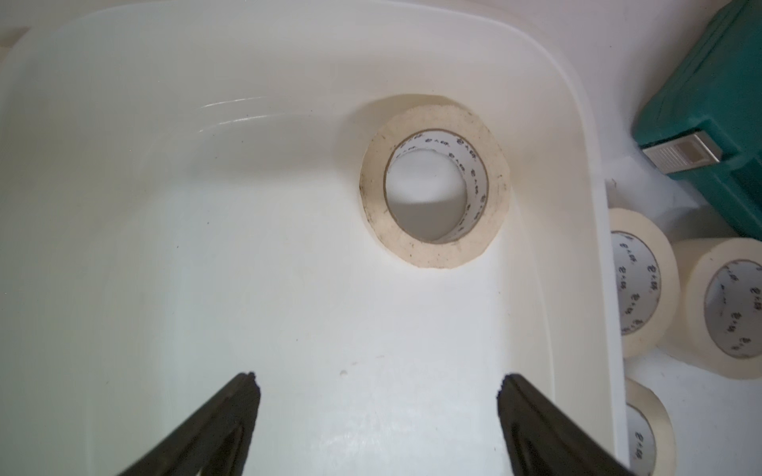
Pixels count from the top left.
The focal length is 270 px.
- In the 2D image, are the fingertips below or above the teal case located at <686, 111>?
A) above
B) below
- B
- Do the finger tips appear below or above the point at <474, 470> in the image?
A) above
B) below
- A
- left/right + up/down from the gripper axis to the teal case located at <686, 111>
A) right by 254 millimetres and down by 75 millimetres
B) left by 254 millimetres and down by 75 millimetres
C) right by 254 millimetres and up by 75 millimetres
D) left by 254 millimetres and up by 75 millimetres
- C
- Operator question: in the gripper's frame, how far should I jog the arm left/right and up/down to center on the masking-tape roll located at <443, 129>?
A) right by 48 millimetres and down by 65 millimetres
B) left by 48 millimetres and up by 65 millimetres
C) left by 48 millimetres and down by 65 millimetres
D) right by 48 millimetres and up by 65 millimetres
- D
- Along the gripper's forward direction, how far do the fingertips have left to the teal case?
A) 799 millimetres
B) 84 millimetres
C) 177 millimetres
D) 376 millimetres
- C
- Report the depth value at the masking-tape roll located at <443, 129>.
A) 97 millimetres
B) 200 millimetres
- B
